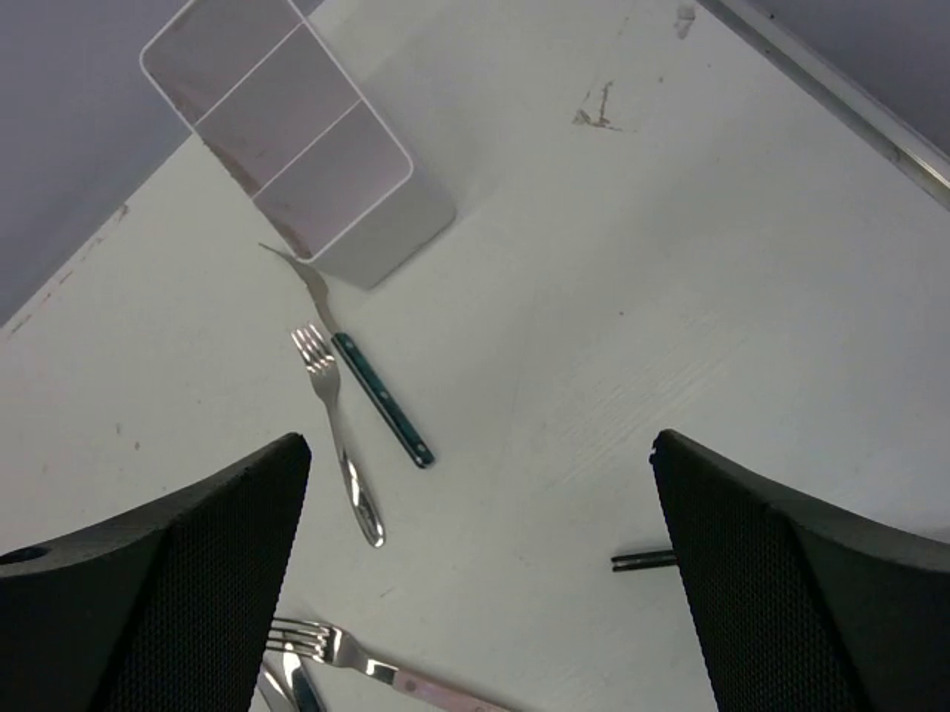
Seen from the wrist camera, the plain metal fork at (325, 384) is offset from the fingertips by 4.6 in left.
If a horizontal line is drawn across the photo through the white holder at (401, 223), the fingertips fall below it.
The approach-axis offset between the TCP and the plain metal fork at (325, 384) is 7.0 in.
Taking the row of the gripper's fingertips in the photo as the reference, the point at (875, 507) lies below it.
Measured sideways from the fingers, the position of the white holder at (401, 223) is 2.2 in left.
